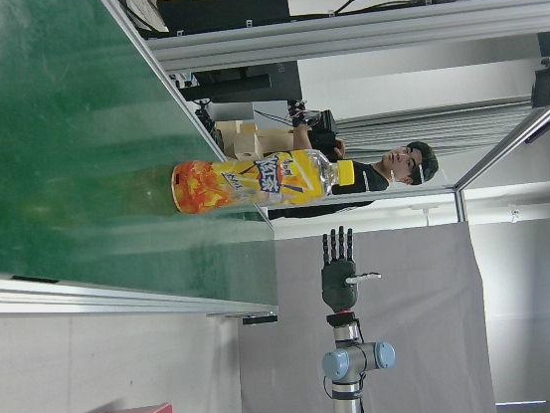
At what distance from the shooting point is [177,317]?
44.48 inches

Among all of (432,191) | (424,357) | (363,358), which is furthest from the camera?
(432,191)

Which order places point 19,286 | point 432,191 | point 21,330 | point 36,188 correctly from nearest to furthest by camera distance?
point 19,286 < point 36,188 < point 21,330 < point 432,191

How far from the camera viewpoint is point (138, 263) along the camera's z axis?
432mm

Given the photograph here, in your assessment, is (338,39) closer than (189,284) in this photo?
No

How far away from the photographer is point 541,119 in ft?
3.530

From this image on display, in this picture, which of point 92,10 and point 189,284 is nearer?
point 92,10

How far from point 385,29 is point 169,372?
83.8 cm

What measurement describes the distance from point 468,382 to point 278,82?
4.134 ft

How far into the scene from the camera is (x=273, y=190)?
0.556m

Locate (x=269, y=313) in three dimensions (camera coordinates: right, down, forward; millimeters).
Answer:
(-18, 325, 1387)

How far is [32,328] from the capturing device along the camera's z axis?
0.591 metres

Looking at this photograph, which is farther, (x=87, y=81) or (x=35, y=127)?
(x=87, y=81)

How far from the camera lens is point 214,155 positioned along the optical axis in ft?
2.601

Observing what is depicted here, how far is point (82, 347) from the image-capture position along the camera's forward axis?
0.699 metres

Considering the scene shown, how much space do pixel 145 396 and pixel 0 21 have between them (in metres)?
0.804

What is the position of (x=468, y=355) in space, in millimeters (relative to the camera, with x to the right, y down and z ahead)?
(715, 550, 1671)

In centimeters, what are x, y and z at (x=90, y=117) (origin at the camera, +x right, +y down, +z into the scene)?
(-14.5, -6.9, 36.2)

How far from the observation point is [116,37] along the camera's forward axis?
1.409 ft

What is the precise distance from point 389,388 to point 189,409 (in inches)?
33.05

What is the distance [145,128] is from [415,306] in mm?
1491

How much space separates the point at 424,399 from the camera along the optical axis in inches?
65.10

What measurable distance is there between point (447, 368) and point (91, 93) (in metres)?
1.664
